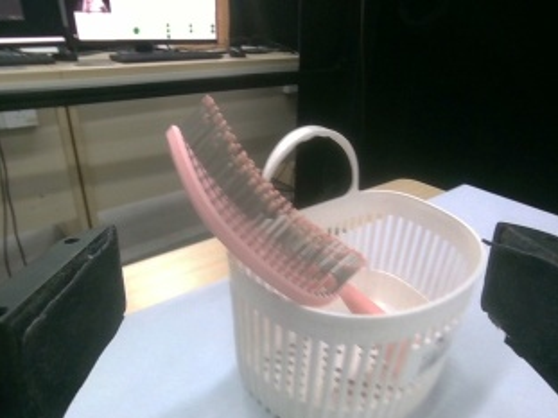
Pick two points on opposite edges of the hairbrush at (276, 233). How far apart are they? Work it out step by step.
Physical size ≈ 10.9 cm
Edges: (174, 126), (336, 296)
Size in the image = √((336 − 174)² + (296 − 126)²) = 235 px
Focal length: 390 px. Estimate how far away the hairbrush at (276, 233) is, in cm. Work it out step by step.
Depth = focal length × physical size ÷ size in the image = 390 × 10.9 ÷ 235 = 18.1 cm
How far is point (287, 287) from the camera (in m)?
0.172
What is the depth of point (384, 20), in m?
1.332
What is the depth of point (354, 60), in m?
1.354
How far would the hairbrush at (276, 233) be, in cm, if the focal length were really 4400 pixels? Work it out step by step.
Depth = focal length × physical size ÷ size in the image = 4400 × 10.9 ÷ 235 = 204.1 cm
